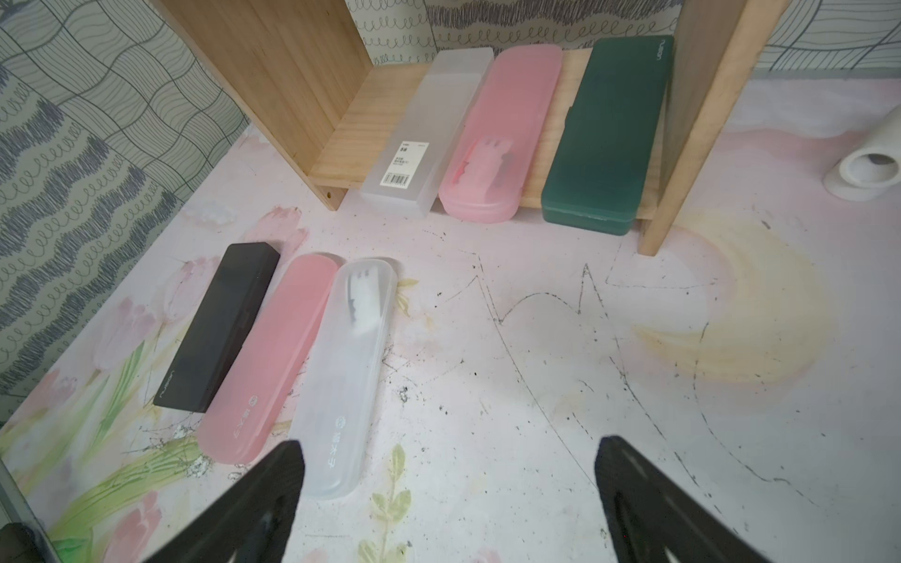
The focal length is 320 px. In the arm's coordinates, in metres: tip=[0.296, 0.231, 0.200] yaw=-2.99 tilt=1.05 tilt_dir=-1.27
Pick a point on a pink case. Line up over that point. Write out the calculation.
Pink case: at (239, 419)
Spot straight below the gripper: (506, 476)
Error right in the image ~ -0.257 m
Error up in the image ~ 0.044 m
Image right, in the arm's axes = (cos(yaw), sin(yaw)) = (cos(-2.99), sin(-2.99)) = (-0.989, -0.151)
Image up, in the arm's axes = (-sin(yaw), cos(yaw)) = (0.151, -0.989)
Move = error right * image right + error up * image up = -0.257 * (-0.989, -0.151) + 0.044 * (0.151, -0.989) = (0.261, -0.005) m
Goal = tip + move = (0.296, 0.231) + (0.261, -0.005) = (0.557, 0.226) m
Length of the move = sqrt(0.261**2 + (-0.005)**2) = 0.261 m
Lined up already (within 0.02 m)? 0.261 >= 0.02, so no
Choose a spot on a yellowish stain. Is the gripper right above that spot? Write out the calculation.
Yellowish stain: at (767, 338)
Spot straight below the gripper: (506, 476)
Error right in the image ~ 0.211 m
Error up in the image ~ 0.087 m
Image right, in the arm's axes = (cos(yaw), sin(yaw)) = (cos(-2.99), sin(-2.99)) = (-0.989, -0.151)
Image up, in the arm's axes = (-sin(yaw), cos(yaw)) = (0.151, -0.989)
Move = error right * image right + error up * image up = 0.211 * (-0.989, -0.151) + 0.087 * (0.151, -0.989) = (-0.196, -0.118) m
Goal = tip + move = (0.296, 0.231) + (-0.196, -0.118) = (0.100, 0.113) m
Length of the move = sqrt((-0.196)**2 + (-0.118)**2) = 0.229 m
Lined up (within 0.02 m)? 0.229 >= 0.02, so no
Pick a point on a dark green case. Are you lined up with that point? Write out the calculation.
Dark green case: at (599, 169)
Spot straight below the gripper: (506, 476)
Error right in the image ~ 0.099 m
Error up in the image ~ 0.191 m
Image right, in the arm's axes = (cos(yaw), sin(yaw)) = (cos(-2.99), sin(-2.99)) = (-0.989, -0.151)
Image up, in the arm's axes = (-sin(yaw), cos(yaw)) = (0.151, -0.989)
Move = error right * image right + error up * image up = 0.099 * (-0.989, -0.151) + 0.191 * (0.151, -0.989) = (-0.069, -0.204) m
Goal = tip + move = (0.296, 0.231) + (-0.069, -0.204) = (0.227, 0.027) m
Length of the move = sqrt((-0.069)**2 + (-0.204)**2) = 0.215 m
Lined up (within 0.02 m)? 0.215 >= 0.02, so no
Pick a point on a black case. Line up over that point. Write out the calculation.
Black case: at (229, 306)
Spot straight below the gripper: (506, 476)
Error right in the image ~ -0.313 m
Error up in the image ~ 0.163 m
Image right, in the arm's axes = (cos(yaw), sin(yaw)) = (cos(-2.99), sin(-2.99)) = (-0.989, -0.151)
Image up, in the arm's axes = (-sin(yaw), cos(yaw)) = (0.151, -0.989)
Move = error right * image right + error up * image up = -0.313 * (-0.989, -0.151) + 0.163 * (0.151, -0.989) = (0.334, -0.114) m
Goal = tip + move = (0.296, 0.231) + (0.334, -0.114) = (0.630, 0.117) m
Length of the move = sqrt(0.334**2 + (-0.114)**2) = 0.353 m
Lined up already (within 0.02 m)? 0.353 >= 0.02, so no
